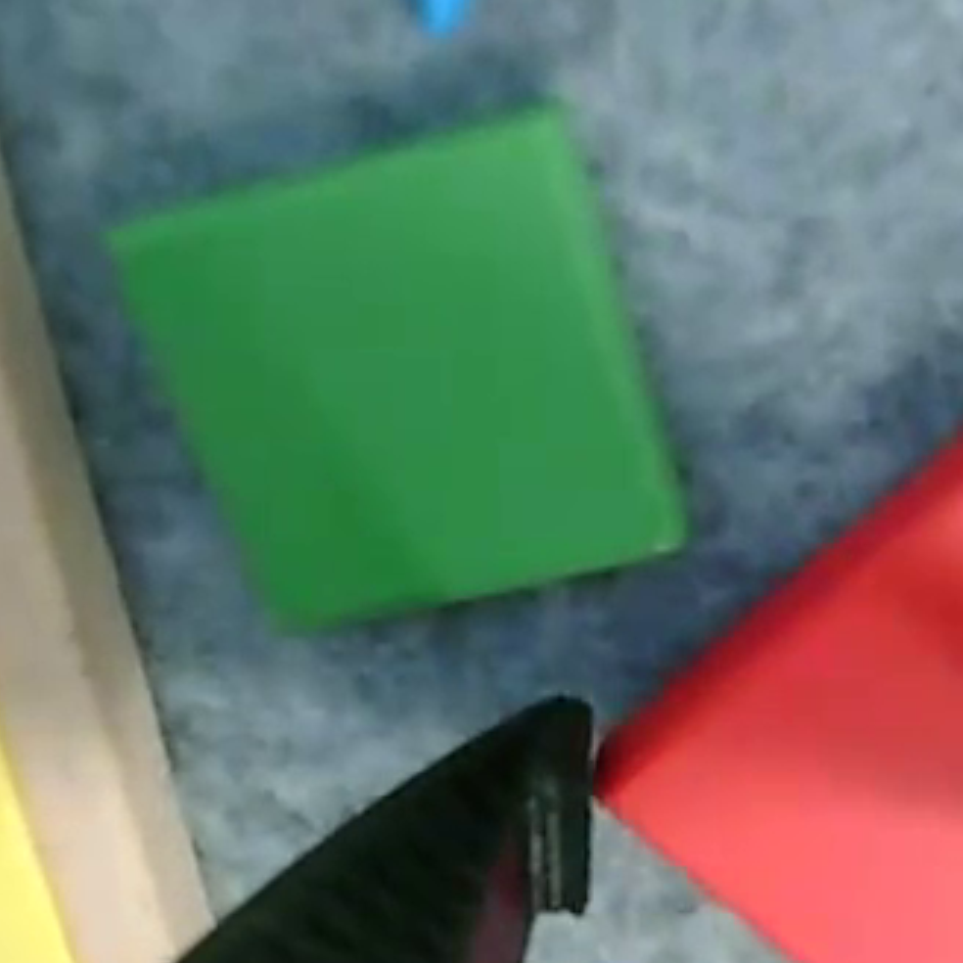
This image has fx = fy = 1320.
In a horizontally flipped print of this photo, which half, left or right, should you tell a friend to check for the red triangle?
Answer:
Left
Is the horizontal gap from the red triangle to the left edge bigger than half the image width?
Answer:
Yes
